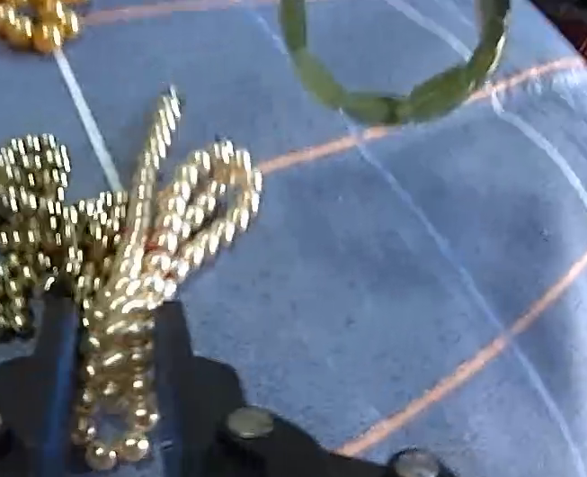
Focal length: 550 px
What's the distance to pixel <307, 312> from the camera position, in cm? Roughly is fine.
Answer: 15 cm.
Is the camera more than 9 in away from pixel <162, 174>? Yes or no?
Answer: No.
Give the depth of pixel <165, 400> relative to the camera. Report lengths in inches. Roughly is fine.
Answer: 3 in.
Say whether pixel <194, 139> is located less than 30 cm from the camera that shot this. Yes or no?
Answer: Yes.
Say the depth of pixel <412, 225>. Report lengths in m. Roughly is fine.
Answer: 0.18 m.
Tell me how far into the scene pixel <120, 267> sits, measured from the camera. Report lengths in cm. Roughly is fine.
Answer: 13 cm.
